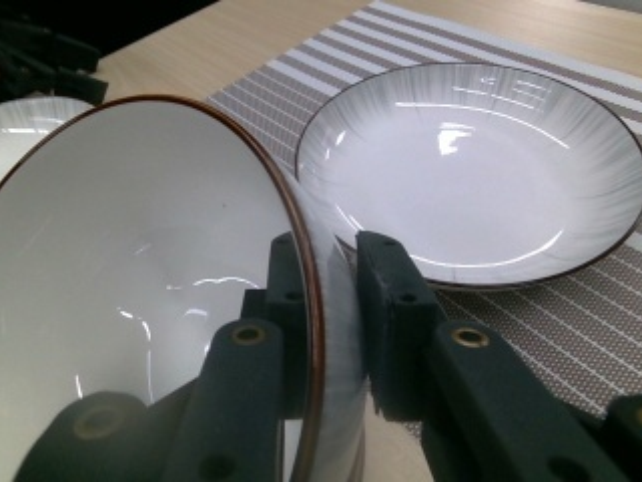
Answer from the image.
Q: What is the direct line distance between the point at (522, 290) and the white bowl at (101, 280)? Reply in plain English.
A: 19.9 centimetres or so.
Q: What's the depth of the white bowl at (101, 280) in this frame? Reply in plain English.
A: Roughly 18.1 centimetres.
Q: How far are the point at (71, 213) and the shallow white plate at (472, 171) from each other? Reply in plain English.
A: About 22.1 centimetres, straight-line.
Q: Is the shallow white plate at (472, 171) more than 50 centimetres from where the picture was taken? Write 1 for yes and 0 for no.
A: 0
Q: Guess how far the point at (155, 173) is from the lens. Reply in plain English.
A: 16.8 centimetres or so.
